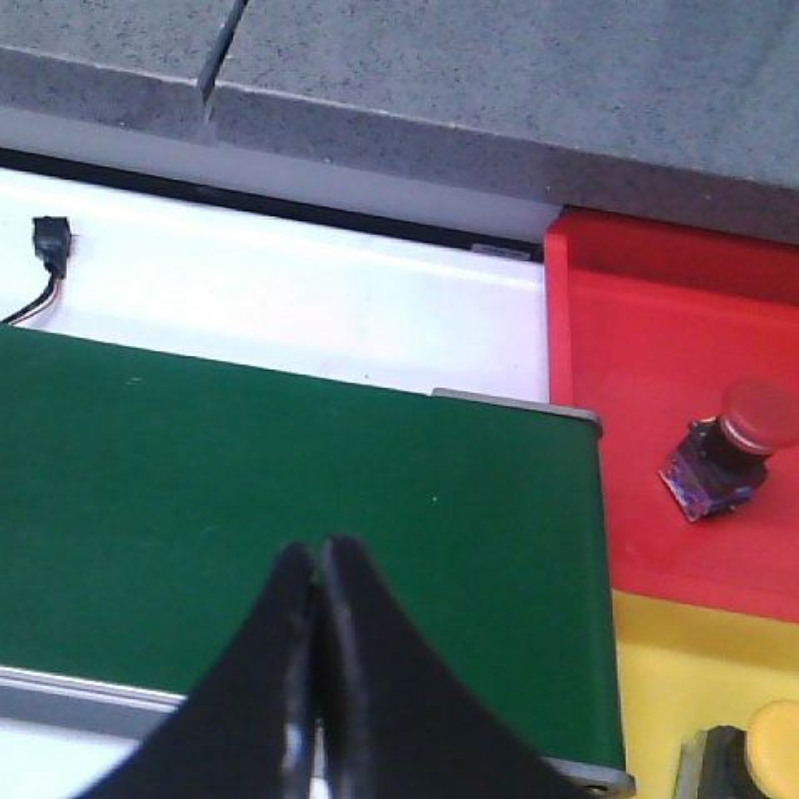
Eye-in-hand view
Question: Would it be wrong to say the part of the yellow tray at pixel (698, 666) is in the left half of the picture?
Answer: Yes

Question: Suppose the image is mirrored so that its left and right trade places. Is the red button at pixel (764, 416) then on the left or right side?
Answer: Left

